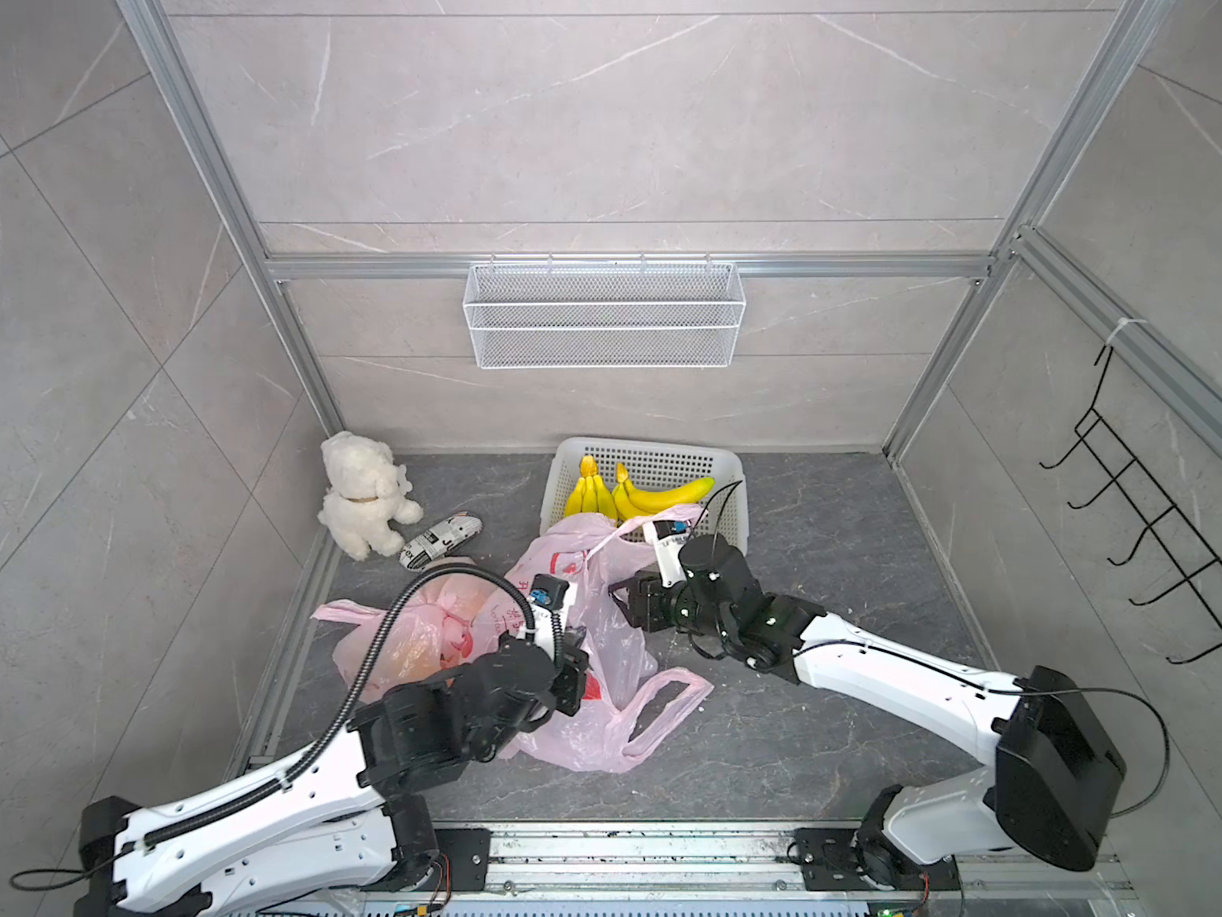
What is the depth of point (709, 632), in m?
0.671
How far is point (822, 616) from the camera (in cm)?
58.6
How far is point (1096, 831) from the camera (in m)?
0.428
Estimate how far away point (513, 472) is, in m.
1.195
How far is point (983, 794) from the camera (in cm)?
50.6
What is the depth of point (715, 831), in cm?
78.4
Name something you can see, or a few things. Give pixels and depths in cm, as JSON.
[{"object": "white teddy bear", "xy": [366, 507], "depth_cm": 99.4}]
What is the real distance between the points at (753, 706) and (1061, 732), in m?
0.456
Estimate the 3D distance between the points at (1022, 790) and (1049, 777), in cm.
2.3
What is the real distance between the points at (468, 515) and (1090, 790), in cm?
91.7
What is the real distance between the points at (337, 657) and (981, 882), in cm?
92.2
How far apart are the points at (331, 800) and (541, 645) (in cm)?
20.1
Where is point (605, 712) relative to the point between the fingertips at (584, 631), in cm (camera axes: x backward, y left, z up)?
-3.1, -2.6, -11.0
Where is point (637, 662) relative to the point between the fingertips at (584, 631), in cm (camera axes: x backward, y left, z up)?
-8.9, -7.2, -6.2
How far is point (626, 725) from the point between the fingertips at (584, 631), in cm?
13.4
